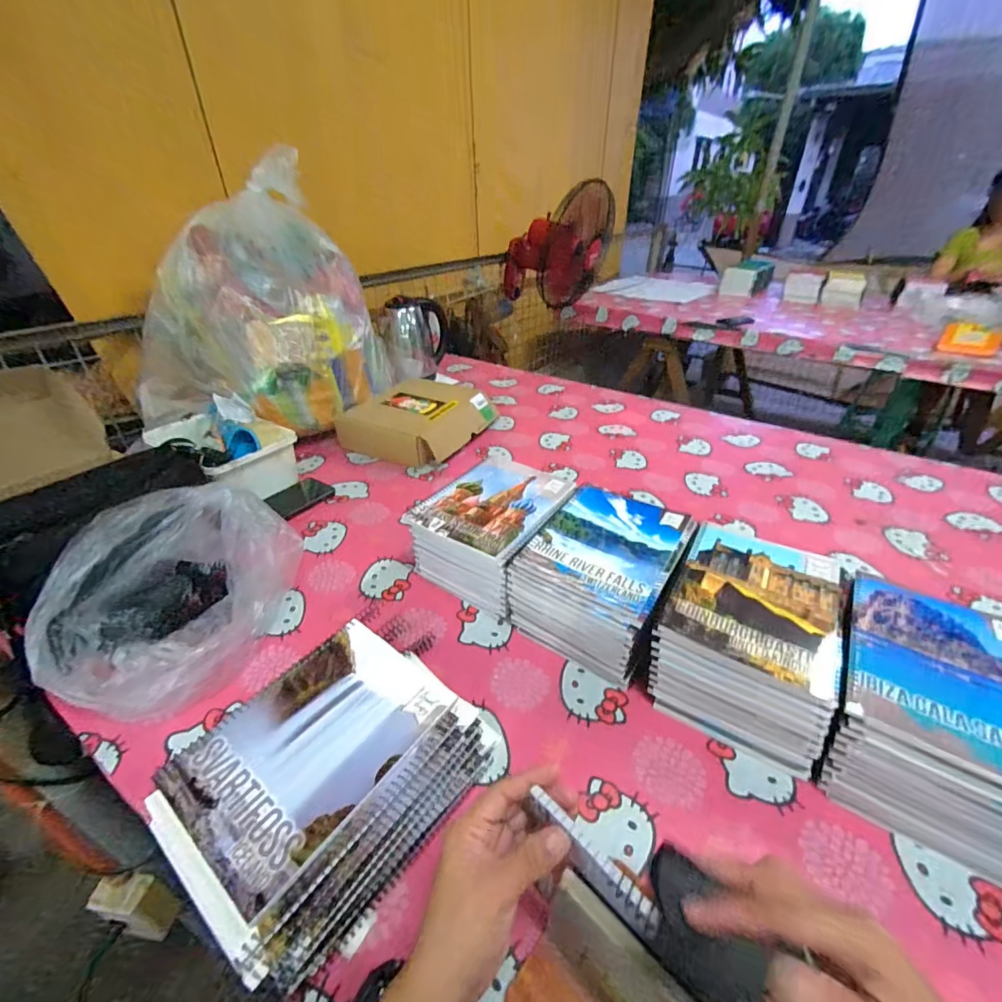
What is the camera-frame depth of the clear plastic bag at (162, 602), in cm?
55.3
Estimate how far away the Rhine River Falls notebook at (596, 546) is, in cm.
56.1
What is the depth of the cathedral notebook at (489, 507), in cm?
63.3
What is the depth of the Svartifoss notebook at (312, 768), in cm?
39.0
